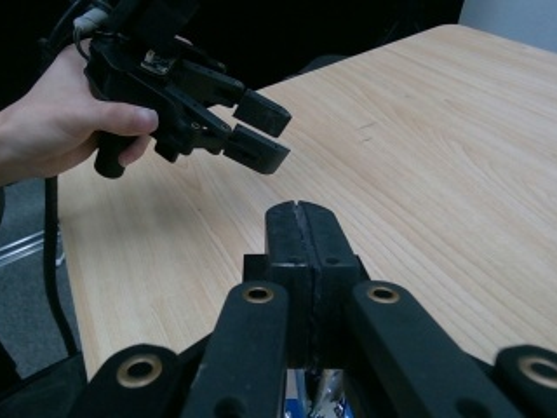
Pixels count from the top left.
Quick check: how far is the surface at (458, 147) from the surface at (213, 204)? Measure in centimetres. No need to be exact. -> roughly 24 cm
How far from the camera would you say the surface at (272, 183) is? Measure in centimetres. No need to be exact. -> roughly 35 cm
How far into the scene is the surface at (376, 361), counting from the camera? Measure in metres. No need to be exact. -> roughly 0.06 m
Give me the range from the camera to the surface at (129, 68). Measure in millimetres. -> roughly 219 mm
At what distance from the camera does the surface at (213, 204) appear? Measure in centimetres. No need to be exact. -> roughly 34 cm
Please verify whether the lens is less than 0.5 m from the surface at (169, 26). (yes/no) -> yes
